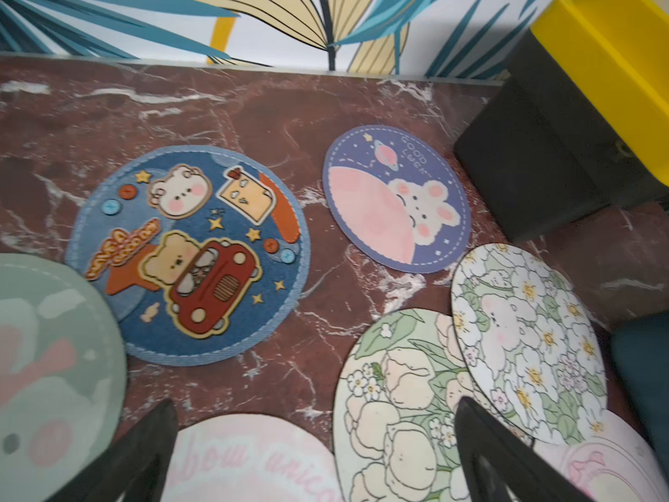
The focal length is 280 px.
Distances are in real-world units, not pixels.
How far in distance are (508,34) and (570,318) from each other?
406 mm

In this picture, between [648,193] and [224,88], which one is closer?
[648,193]

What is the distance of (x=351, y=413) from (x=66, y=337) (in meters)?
0.200

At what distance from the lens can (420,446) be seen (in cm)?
22.0

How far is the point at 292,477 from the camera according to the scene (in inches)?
7.29

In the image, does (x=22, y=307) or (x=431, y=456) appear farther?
(x=431, y=456)

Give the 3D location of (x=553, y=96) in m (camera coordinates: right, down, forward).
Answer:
(0.189, -0.126, 0.258)

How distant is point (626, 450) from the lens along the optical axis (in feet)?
0.911

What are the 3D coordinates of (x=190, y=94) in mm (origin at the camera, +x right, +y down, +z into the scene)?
(-150, -151, 280)

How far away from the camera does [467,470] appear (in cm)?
9.1

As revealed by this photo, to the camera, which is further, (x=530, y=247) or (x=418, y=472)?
(x=530, y=247)

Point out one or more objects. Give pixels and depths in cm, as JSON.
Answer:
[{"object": "mint-green coaster", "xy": [1, 347], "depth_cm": 15.8}, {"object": "pink unicorn coaster", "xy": [249, 460], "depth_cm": 18.0}, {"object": "blue bear-and-car coaster", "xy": [189, 260], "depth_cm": 21.5}]

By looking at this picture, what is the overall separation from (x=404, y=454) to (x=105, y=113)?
36.9cm

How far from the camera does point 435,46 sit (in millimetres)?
426

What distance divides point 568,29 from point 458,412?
0.988ft

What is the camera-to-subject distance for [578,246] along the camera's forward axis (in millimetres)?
381

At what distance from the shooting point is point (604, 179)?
0.242m

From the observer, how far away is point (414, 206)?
0.315 m
